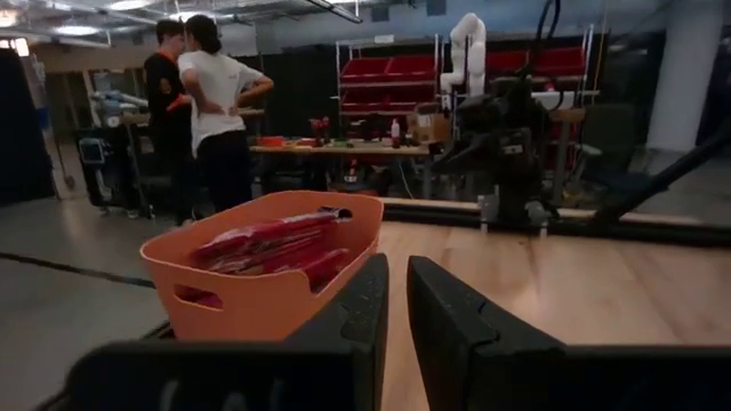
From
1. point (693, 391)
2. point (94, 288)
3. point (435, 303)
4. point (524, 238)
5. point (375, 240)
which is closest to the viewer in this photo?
point (693, 391)

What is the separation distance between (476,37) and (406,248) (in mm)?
2441

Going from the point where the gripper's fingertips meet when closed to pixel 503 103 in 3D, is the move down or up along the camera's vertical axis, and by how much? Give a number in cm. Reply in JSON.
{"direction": "up", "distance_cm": 19.3}

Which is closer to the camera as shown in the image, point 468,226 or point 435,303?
point 435,303

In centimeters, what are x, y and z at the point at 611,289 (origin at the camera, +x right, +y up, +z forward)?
(33.7, -11.0, 50.7)

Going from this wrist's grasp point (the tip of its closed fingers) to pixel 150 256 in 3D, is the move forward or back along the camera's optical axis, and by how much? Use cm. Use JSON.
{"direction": "forward", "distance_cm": 26.6}

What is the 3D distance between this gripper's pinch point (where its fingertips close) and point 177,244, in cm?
38.0

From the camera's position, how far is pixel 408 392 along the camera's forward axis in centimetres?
36.6

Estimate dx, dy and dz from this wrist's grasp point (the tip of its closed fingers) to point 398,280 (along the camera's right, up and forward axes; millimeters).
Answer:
(35, -88, 450)

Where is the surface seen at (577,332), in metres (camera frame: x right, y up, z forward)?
(0.239, -0.141, 0.419)

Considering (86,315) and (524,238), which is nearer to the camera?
(524,238)

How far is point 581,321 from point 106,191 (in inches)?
179.58

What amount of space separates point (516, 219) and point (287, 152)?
2.808 meters

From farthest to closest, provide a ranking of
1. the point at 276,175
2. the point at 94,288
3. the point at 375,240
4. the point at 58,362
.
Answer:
the point at 276,175
the point at 94,288
the point at 58,362
the point at 375,240

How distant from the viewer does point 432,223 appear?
2.601 ft

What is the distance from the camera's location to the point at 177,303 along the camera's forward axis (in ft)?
1.143

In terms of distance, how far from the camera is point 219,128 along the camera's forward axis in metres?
2.528

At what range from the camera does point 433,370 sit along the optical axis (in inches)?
3.16

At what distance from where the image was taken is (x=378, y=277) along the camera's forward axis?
0.087m

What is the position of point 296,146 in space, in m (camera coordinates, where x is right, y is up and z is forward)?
(-0.645, 0.566, 3.328)

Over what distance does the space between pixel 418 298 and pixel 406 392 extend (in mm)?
322

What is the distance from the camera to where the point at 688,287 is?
19.82 inches

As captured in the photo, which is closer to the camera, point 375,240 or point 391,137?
point 375,240

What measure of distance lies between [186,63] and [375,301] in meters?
2.733

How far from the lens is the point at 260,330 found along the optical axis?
13.00 inches

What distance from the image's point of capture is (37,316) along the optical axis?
2.060m

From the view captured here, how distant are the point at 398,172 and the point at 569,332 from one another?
3.177m
